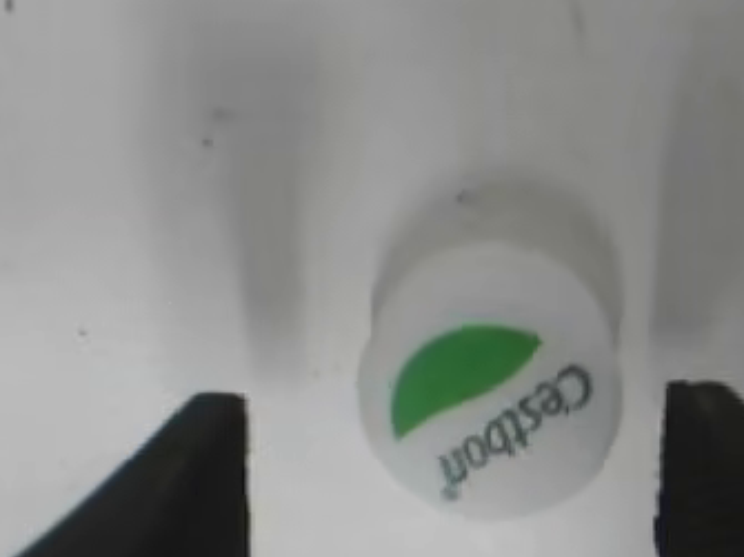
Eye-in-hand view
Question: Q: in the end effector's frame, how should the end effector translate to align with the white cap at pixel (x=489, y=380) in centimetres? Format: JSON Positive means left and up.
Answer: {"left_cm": -0.4, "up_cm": 1.1}

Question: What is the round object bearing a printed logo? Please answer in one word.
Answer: Cap

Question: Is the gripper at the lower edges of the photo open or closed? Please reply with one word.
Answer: Open

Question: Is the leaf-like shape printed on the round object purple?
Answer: No, the leaf-like shape is green.

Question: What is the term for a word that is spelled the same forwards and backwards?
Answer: A palindrome

